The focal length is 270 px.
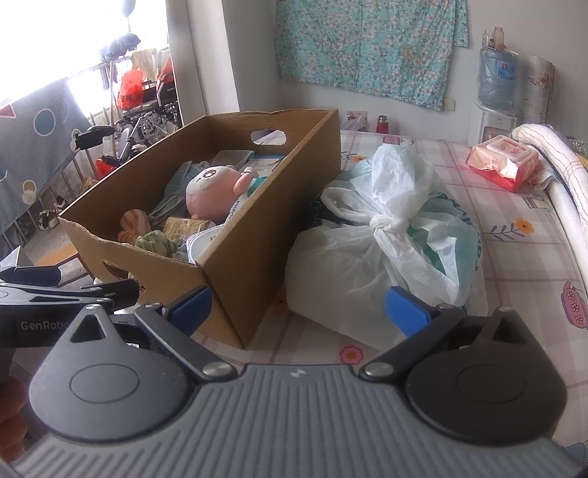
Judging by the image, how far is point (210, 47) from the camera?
148.9 centimetres

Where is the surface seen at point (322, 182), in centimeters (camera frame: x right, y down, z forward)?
(3.7, -6.2, 39.2)

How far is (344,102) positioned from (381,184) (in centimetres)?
183.3

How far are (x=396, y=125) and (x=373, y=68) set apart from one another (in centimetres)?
43.6

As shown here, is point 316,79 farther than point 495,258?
Yes

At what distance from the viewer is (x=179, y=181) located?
44.9 centimetres

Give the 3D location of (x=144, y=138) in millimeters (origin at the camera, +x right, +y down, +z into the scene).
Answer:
(-1215, -701, 1891)

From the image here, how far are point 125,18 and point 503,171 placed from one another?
130.26 inches

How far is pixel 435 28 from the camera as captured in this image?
1196 millimetres

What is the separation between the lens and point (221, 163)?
20.11 inches

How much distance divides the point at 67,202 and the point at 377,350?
2654mm

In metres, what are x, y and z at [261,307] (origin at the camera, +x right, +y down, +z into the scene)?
(-0.035, 0.081, 0.262)

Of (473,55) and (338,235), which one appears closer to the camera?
(338,235)

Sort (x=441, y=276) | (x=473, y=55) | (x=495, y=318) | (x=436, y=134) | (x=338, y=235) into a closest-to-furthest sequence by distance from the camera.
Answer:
1. (x=495, y=318)
2. (x=441, y=276)
3. (x=338, y=235)
4. (x=473, y=55)
5. (x=436, y=134)

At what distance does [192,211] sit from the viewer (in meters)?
0.375

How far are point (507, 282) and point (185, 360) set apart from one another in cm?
33.8

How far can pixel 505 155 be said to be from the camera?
378 millimetres

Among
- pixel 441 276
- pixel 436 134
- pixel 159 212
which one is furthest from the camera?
pixel 436 134

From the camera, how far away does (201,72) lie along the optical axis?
5.382ft

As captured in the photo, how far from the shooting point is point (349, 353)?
0.227 meters

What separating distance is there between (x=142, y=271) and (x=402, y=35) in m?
1.838

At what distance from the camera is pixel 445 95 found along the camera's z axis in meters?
1.443

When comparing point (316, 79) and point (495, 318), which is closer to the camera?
point (495, 318)
